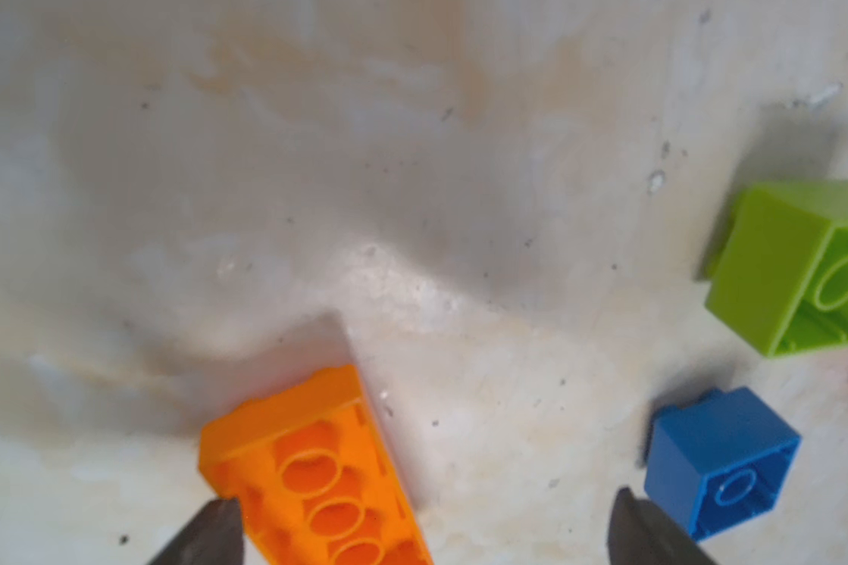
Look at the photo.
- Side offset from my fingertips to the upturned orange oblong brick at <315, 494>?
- Left by 2.0 cm
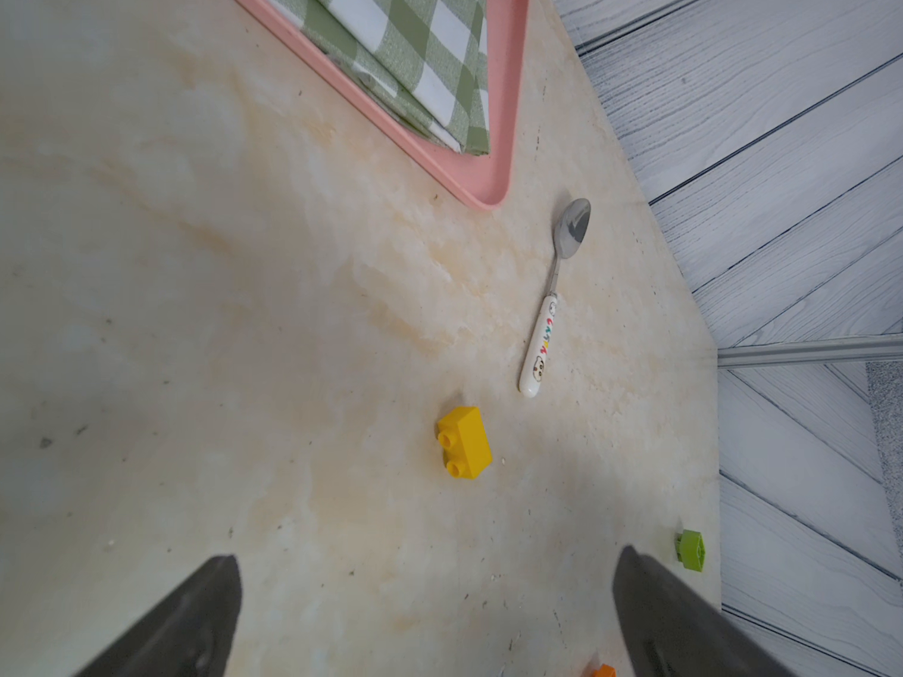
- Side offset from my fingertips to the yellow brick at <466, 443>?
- Right by 2.5 cm
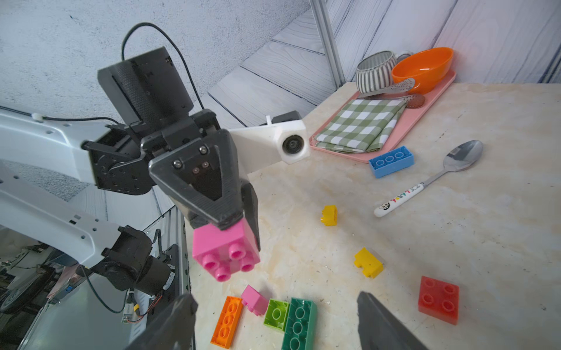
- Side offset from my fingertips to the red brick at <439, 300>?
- Right by 16.6 cm
